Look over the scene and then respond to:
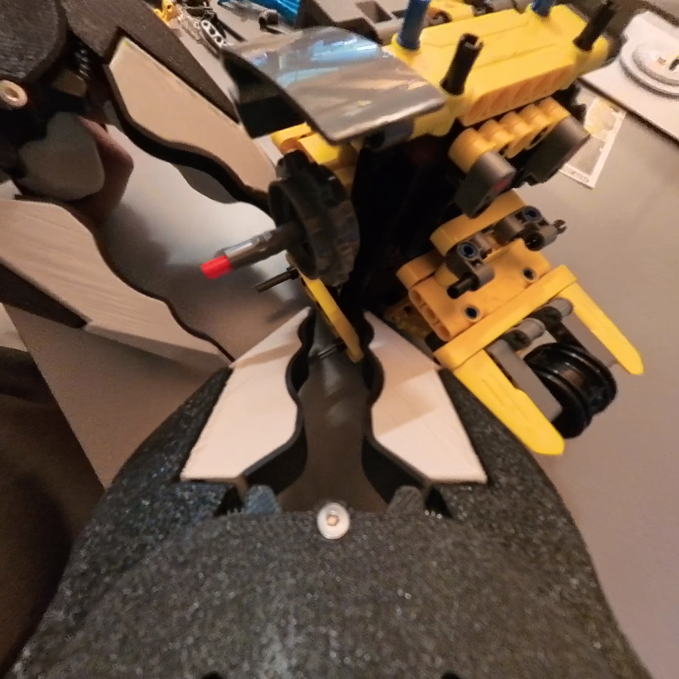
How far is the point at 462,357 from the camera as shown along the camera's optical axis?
0.094 metres

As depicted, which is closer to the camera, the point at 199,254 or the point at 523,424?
the point at 523,424

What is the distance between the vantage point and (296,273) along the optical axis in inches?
6.17

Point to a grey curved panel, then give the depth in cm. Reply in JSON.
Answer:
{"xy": [330, 84], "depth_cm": 5.1}

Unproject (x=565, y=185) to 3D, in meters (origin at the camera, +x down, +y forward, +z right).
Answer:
(-0.127, 0.234, 0.186)

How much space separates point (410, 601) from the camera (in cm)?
4.3

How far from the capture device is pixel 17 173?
0.090 metres

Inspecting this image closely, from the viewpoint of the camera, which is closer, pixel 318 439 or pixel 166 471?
pixel 166 471

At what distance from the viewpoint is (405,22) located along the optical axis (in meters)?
0.061

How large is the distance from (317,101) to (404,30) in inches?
1.36

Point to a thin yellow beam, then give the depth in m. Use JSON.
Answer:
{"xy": [332, 316], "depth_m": 0.141}

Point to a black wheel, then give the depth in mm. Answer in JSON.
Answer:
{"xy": [314, 224], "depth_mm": 75}

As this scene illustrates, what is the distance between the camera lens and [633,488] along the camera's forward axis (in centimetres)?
15.9

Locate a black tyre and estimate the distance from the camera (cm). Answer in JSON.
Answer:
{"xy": [573, 389], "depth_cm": 9.4}

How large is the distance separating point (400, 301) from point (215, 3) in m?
0.342

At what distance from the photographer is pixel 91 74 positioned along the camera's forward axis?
98 millimetres

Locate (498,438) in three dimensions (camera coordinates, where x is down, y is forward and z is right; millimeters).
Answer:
(25, 72, 40)

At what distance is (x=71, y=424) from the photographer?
140mm

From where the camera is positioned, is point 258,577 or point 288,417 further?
point 288,417

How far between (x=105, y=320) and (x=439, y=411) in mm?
118

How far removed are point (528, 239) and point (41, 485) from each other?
0.280 m
